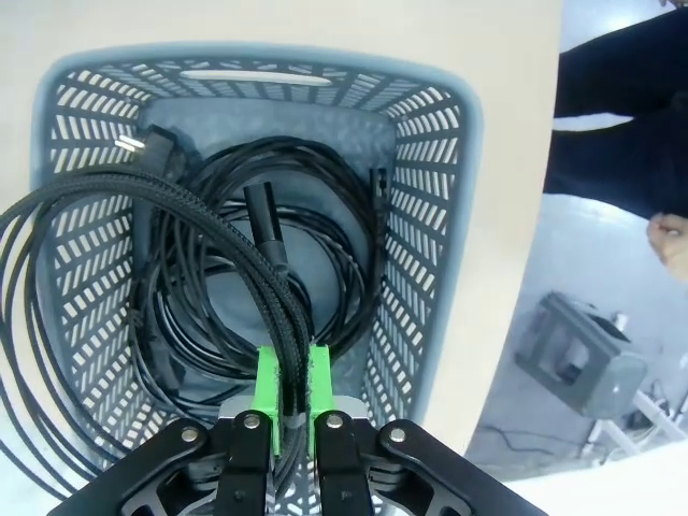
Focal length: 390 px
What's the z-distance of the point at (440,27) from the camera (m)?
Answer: 0.26m.
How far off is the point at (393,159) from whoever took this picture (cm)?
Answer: 29cm.
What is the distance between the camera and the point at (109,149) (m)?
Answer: 0.22m.
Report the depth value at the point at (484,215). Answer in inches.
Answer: 12in.
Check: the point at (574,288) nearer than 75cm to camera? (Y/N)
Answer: N.
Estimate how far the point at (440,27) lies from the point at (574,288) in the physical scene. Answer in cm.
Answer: 135cm.
